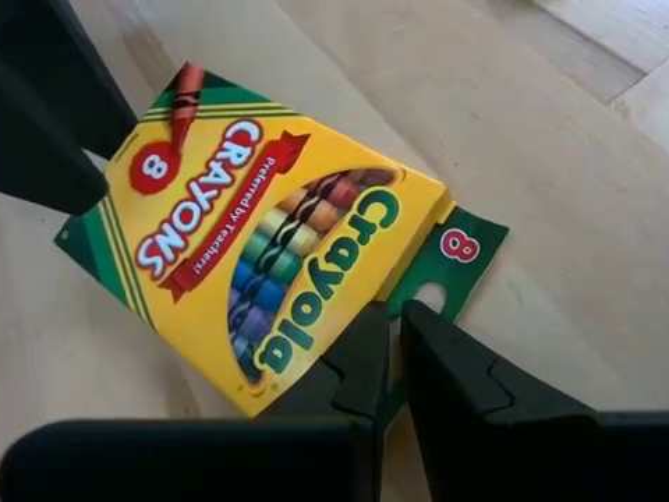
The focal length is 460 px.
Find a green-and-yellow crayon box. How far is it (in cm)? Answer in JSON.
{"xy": [262, 225], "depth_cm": 10.9}
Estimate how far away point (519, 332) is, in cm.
10.3
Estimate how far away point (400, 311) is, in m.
0.10
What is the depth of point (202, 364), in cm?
10.5
